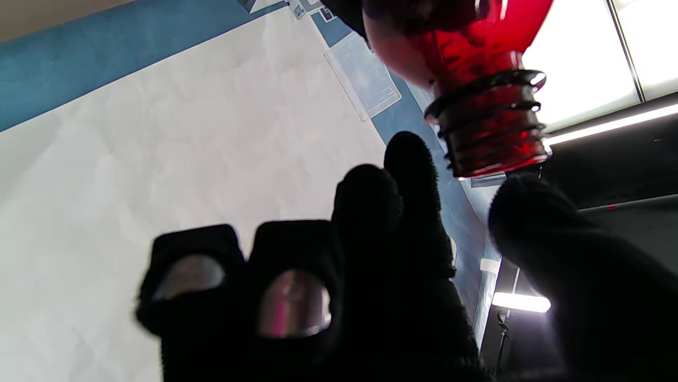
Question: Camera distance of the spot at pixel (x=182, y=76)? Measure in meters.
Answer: Around 0.54 m

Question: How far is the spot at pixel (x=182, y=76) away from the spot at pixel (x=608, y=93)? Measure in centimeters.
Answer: Around 305 cm

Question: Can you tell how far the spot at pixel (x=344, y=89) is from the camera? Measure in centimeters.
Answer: Around 80 cm

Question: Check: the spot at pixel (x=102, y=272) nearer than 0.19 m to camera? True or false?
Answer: False

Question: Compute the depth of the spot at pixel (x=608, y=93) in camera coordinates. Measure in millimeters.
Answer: Around 2296 mm

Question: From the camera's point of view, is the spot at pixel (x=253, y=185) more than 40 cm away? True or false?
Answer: True

